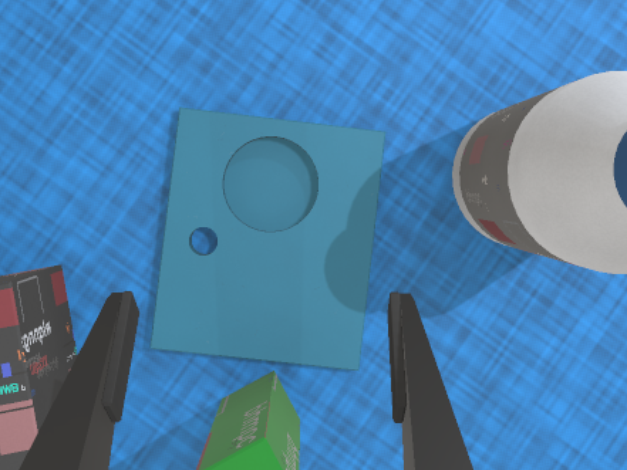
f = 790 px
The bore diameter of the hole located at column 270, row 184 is 3.8 centimeters.
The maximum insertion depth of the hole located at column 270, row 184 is 0.6 centimeters.
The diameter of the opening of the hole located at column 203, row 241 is 1.1 centimeters.
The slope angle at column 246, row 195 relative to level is 0 degrees.
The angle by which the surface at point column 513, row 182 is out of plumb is 0 degrees.
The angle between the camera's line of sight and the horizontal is 86 degrees.
